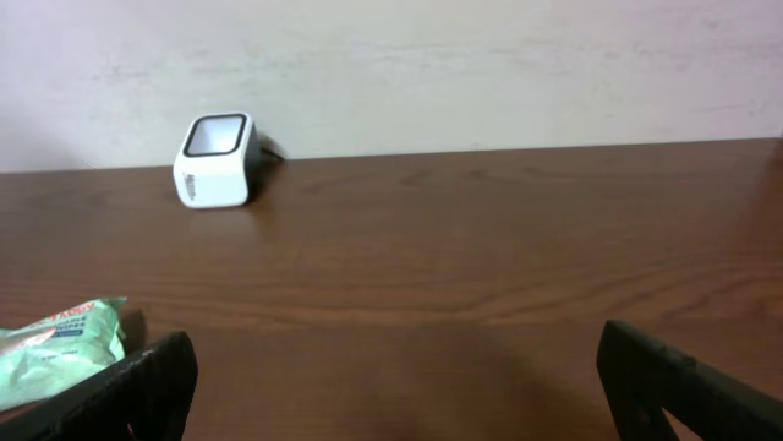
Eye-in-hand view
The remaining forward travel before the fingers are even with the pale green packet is 13.8 centimeters.
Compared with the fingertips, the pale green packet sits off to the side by 22.8 centimeters left.
